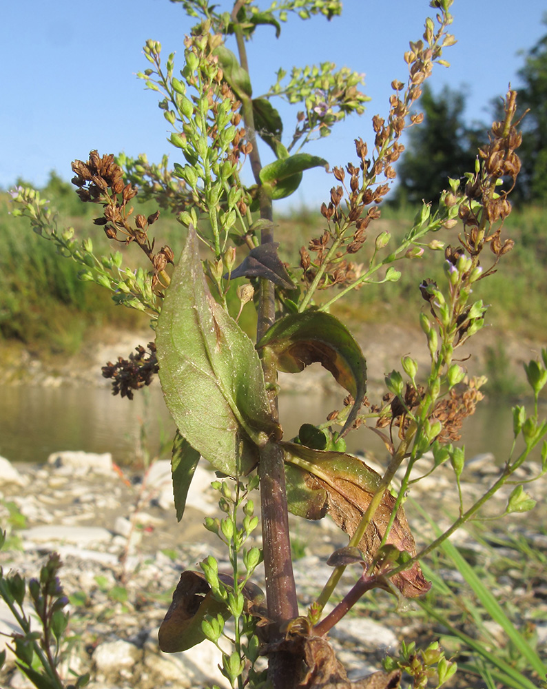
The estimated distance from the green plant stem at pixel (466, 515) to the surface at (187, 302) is 9.4 cm.
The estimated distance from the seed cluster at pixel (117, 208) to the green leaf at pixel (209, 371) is 5.6 cm.
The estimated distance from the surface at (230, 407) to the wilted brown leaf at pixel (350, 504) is 4.8 cm.
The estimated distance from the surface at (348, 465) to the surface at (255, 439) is 2.9 cm.
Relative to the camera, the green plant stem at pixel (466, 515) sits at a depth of 23.3 cm.
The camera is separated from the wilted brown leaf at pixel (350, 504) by 27.8 cm.
